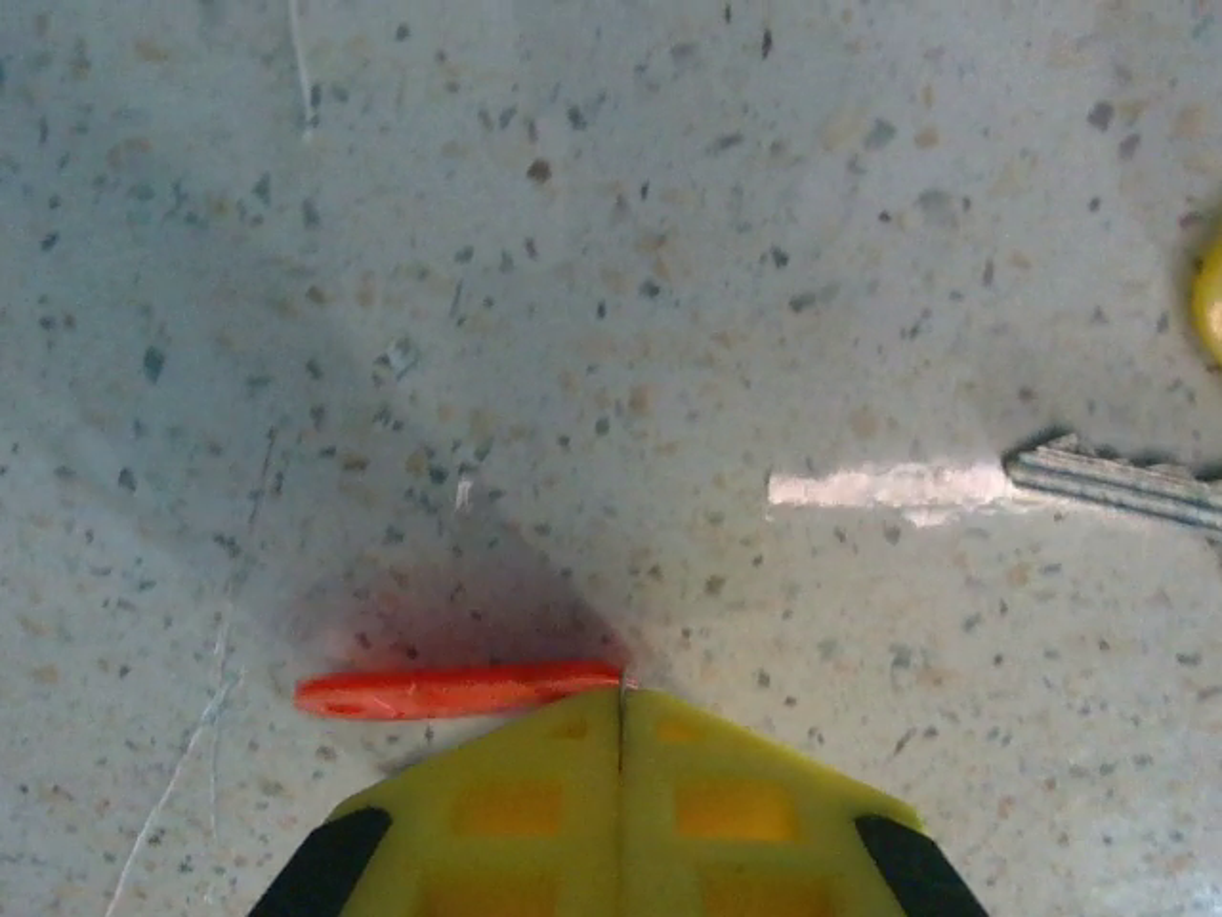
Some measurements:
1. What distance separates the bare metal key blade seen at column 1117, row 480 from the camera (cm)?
9.1
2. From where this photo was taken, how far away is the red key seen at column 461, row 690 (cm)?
11.0
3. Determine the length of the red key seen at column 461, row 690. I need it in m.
0.051
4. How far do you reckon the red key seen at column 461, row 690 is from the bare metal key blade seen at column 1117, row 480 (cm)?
9.2
